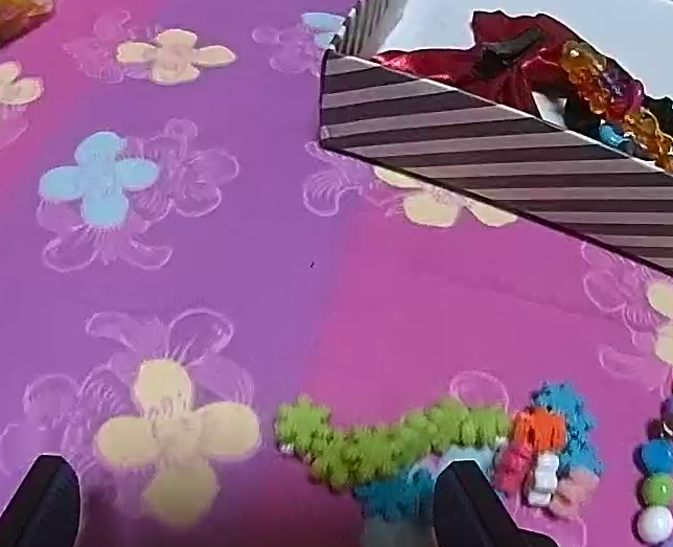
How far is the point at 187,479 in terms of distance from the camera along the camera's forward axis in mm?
139

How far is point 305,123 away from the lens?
8.51 inches

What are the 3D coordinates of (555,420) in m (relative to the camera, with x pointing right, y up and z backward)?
(0.053, -0.034, -0.144)

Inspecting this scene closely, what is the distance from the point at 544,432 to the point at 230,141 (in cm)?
13.3

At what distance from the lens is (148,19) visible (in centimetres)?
25.1

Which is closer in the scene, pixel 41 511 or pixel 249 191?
pixel 41 511

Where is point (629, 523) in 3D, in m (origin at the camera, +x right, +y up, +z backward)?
(0.076, -0.061, -0.142)

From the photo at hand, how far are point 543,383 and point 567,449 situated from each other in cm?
2.1

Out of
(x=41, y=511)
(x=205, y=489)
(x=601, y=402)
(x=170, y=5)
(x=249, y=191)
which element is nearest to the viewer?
(x=41, y=511)

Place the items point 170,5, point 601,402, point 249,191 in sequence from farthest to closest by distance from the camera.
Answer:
point 170,5 → point 249,191 → point 601,402

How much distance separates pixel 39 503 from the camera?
0.089 metres

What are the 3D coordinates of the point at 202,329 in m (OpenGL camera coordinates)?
(-0.035, -0.014, -0.164)

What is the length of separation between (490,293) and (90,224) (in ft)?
0.388

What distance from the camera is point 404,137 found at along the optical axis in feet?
0.631

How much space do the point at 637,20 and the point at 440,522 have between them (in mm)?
290

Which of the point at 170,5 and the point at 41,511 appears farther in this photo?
the point at 170,5

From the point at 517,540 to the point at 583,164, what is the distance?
0.117m

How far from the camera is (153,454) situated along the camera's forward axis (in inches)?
5.57

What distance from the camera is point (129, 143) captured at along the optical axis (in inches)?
8.00

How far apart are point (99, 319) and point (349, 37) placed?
0.113 metres

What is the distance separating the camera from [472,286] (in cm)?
18.1

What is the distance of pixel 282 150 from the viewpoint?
0.207 metres
